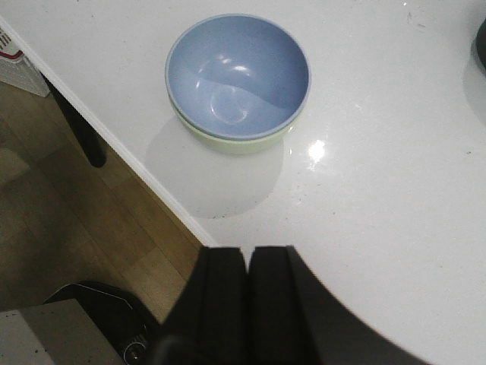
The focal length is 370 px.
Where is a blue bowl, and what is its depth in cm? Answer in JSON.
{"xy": [237, 71], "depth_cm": 40.7}
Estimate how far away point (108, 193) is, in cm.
117.0
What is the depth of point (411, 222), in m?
0.366
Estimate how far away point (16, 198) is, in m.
1.150
